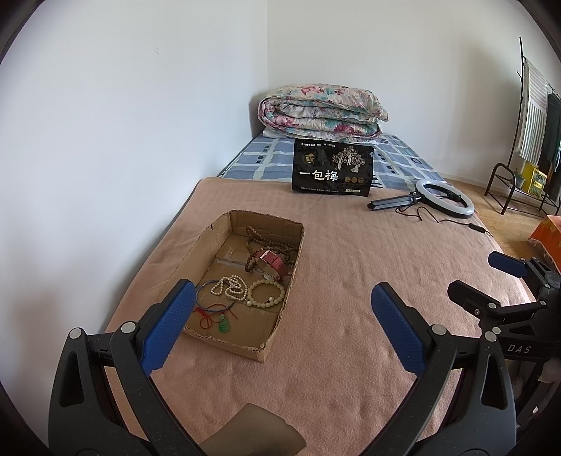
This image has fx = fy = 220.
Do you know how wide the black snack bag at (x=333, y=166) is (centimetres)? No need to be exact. 15 centimetres
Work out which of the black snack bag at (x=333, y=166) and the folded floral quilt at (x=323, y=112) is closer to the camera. the black snack bag
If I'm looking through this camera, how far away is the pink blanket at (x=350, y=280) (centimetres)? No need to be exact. 37 centimetres
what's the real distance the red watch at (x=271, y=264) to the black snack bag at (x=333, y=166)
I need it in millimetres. 376 millimetres
